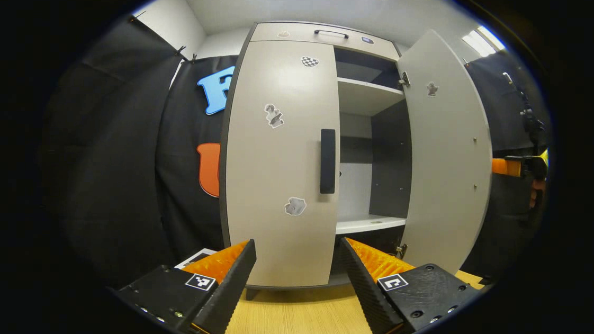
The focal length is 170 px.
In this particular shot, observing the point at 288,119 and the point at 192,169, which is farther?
the point at 192,169

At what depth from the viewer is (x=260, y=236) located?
0.340 m

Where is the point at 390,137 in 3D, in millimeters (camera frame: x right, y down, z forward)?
(319, -117, 510)

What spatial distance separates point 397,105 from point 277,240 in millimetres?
565

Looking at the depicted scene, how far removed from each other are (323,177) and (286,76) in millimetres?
271

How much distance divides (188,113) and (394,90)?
902 mm

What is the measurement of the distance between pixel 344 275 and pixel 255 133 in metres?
0.508

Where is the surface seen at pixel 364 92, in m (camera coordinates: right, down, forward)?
(0.194, -0.246, 0.421)

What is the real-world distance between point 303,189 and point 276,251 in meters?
0.180

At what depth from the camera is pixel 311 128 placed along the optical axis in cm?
34.3

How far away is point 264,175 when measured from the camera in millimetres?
338

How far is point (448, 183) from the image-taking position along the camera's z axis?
256 mm

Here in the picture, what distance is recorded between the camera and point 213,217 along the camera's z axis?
0.712 m

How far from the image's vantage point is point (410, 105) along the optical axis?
37.5 centimetres

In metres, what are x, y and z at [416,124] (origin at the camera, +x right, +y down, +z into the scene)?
(0.322, -0.132, 0.363)

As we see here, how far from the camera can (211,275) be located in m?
0.074

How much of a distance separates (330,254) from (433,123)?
0.442 m

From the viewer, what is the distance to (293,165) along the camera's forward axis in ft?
1.122

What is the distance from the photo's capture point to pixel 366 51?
1.215 ft

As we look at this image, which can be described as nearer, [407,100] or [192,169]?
[407,100]

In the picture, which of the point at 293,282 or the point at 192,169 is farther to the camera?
the point at 192,169
